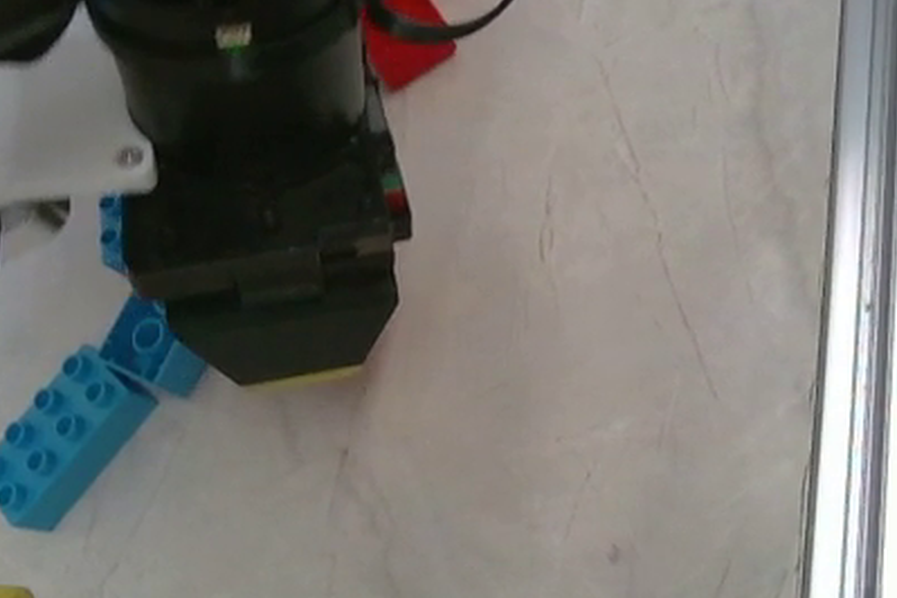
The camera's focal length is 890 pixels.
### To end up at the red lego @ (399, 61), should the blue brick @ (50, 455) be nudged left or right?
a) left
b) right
b)

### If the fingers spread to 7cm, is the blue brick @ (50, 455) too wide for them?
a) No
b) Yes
a)

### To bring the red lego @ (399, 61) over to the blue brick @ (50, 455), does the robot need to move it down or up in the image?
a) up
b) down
b)

